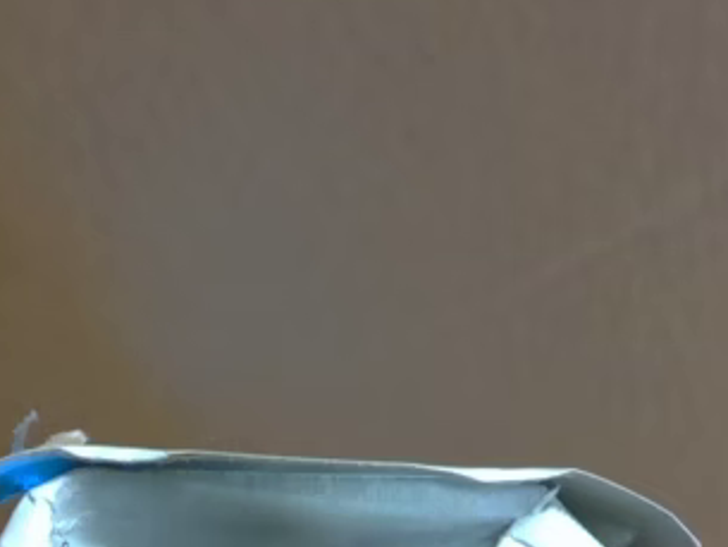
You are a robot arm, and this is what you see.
Input: Taking 5.5 inches as the threshold, is the spot at pixel (x=657, y=108) beyond it from the camera?
Output: Yes
Input: Taking 10 inches as the threshold, is the spot at pixel (x=695, y=1) beyond it from the camera?
Output: No
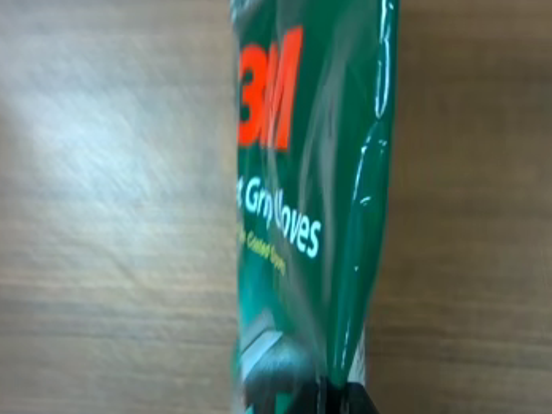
Input: Taking 20 inches as the threshold, is the spot at pixel (x=192, y=132) beyond it from the camera?
Output: No
Input: Taking 12 inches as the threshold, is the spot at pixel (x=527, y=327) beyond it from the camera?
Output: No
